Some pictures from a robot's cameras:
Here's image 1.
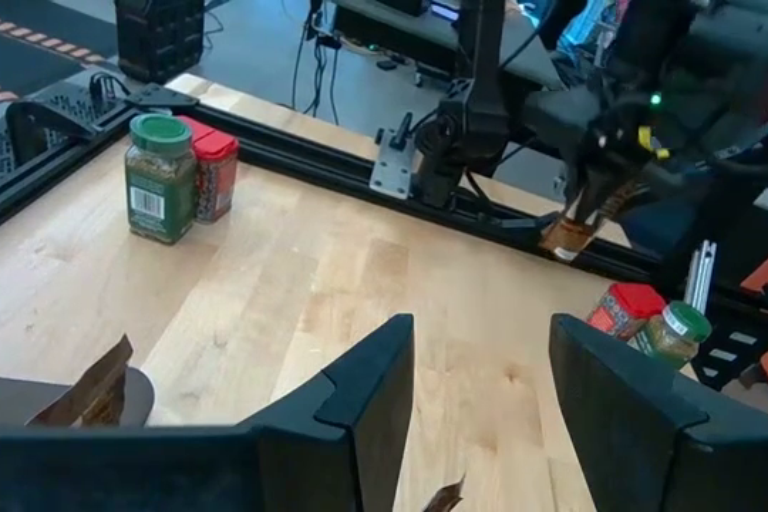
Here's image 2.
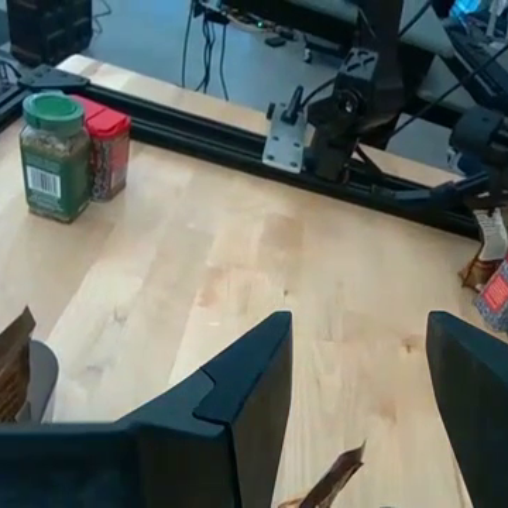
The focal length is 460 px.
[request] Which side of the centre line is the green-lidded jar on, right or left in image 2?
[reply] left
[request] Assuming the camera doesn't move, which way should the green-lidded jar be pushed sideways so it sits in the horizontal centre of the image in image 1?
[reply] right
